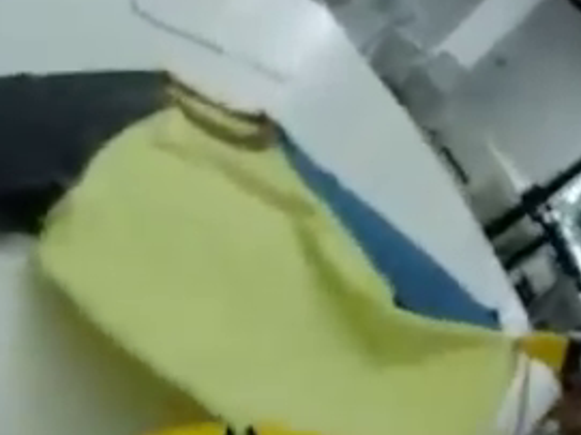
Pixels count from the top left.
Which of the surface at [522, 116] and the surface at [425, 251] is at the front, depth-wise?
The surface at [425, 251]
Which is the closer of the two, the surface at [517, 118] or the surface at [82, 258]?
The surface at [82, 258]
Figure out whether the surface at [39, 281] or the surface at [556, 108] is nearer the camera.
The surface at [39, 281]
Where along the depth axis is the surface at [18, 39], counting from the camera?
29.6 cm
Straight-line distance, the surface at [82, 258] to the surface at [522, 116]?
504.6 cm
